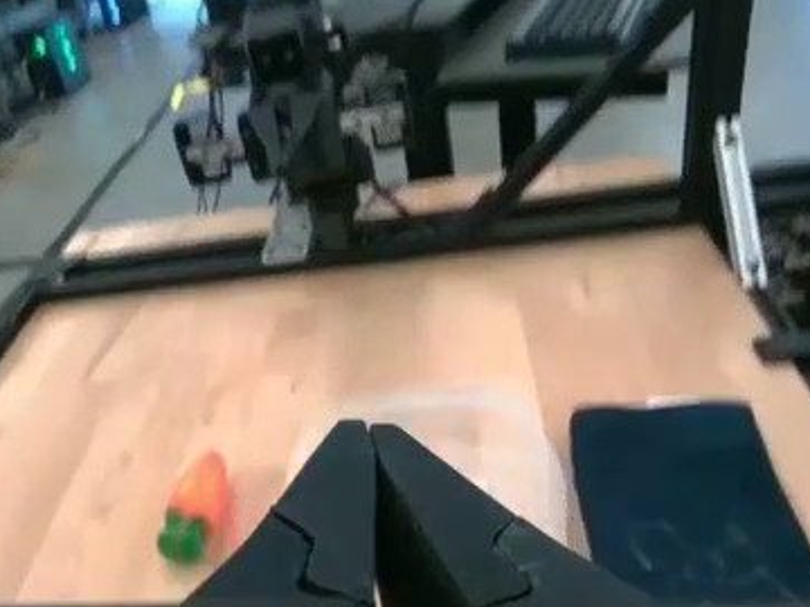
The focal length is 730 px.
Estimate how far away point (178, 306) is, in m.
0.784
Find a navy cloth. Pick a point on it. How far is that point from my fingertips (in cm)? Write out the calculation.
Where the fingertips would meet: pixel (377, 461), depth ≈ 11.0 cm
Navy cloth: pixel (696, 533), depth ≈ 42.8 cm
Ahead = object depth - fingertip depth = 42.8 - 11.0 = 31.8 cm
Right of the fingertips ≈ 21.8 cm
Down from the fingertips ≈ 9.9 cm
Distance = √(ahead² + right² + down²) = √(31.8² + 21.8² + 9.9²) = 39.8 cm
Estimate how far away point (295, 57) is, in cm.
54.6
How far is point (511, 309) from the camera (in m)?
0.657
